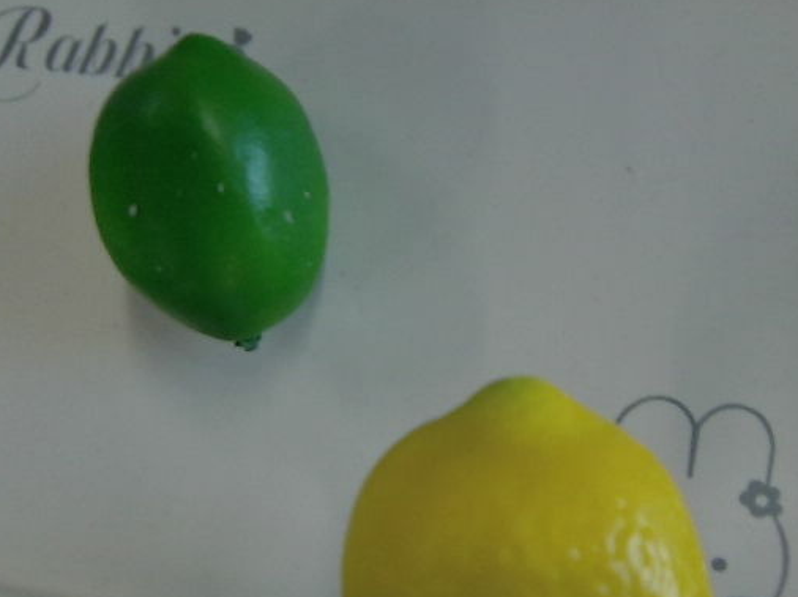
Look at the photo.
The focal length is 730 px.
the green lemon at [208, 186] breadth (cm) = 6.4
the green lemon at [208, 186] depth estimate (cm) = 15.7
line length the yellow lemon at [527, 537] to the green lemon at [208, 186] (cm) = 9.8
